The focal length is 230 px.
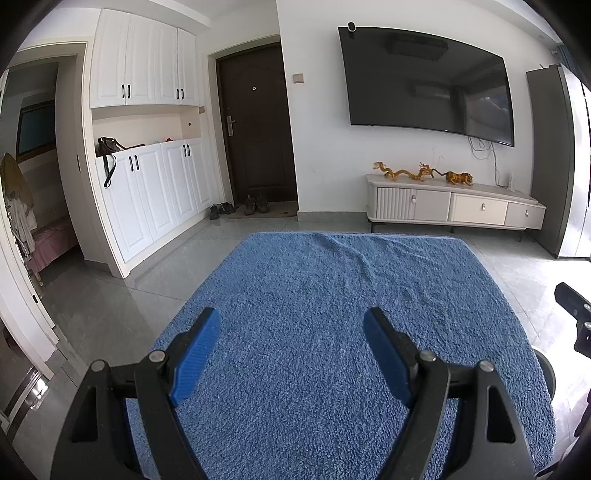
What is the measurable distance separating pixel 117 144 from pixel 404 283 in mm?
2073

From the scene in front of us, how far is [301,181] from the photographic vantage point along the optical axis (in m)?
1.86

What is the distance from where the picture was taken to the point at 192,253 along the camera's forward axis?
168.9 centimetres

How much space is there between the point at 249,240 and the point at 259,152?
6.932 feet

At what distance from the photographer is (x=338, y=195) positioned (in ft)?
5.98

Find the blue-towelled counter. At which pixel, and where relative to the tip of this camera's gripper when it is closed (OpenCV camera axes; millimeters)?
(332, 295), offset (68, 44, 240)

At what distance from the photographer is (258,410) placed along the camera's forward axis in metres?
0.20

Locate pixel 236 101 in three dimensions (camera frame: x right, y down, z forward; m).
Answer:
(-0.647, -1.702, 2.167)

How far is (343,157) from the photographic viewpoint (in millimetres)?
1657

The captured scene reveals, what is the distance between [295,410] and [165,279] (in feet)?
4.84

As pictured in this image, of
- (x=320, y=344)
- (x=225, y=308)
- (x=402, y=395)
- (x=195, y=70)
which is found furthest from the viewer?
(x=195, y=70)

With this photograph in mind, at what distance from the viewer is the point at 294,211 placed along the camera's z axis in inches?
87.22

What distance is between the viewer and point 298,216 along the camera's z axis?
79.42 inches

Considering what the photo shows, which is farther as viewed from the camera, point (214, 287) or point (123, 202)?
point (123, 202)

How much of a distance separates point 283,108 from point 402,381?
8.375 ft

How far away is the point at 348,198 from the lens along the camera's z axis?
1.81 metres

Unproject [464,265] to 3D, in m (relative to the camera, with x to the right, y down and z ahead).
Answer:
(0.375, 0.035, 0.390)

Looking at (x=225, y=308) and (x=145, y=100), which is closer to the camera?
(x=225, y=308)
